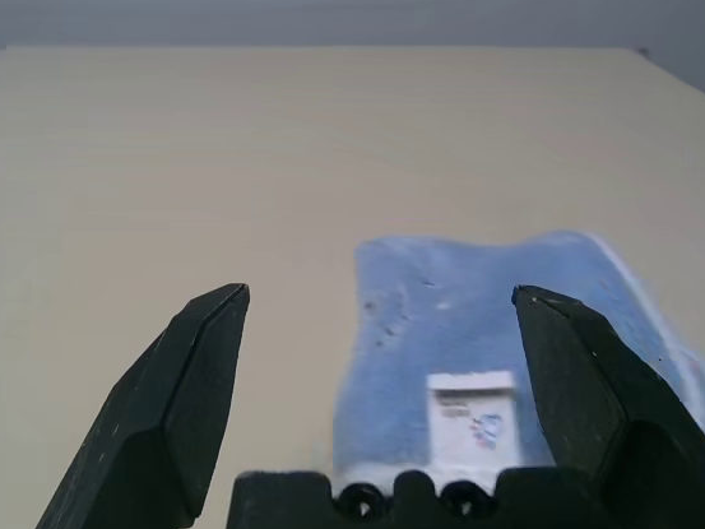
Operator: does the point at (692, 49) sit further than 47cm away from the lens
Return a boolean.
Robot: true
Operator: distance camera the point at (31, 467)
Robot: 17.5cm
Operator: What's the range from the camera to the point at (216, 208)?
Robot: 34.4cm
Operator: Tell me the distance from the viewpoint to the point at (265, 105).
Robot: 54.8cm
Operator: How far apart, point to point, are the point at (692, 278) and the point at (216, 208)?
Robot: 28.6cm
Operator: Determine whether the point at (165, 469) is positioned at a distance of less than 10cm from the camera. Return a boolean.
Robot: true
